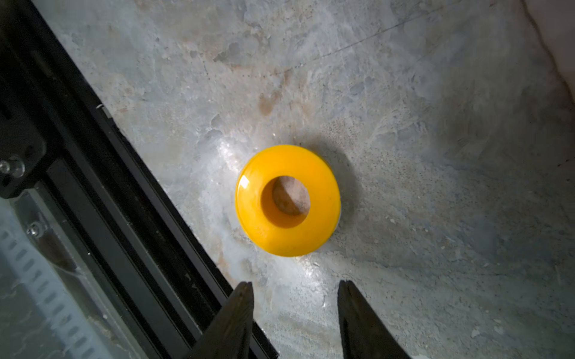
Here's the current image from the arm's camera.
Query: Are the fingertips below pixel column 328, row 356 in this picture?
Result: No
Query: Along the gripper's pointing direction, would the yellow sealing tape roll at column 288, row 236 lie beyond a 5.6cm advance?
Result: No
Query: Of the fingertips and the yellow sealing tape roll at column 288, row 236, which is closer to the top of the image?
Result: The yellow sealing tape roll at column 288, row 236
